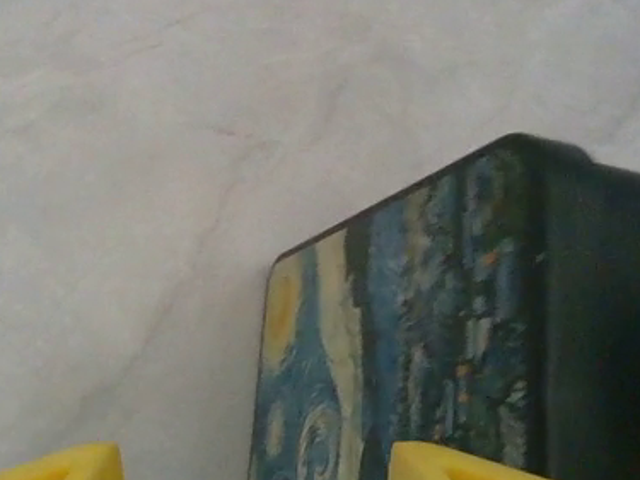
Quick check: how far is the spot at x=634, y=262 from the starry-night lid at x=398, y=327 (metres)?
0.06 m
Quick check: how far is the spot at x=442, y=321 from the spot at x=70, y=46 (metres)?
0.22 m
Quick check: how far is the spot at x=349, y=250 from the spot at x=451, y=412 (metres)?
0.08 m
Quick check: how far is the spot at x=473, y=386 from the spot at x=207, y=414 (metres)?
0.16 m
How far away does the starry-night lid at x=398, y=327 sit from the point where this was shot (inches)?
7 in
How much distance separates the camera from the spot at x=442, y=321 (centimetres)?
16 cm
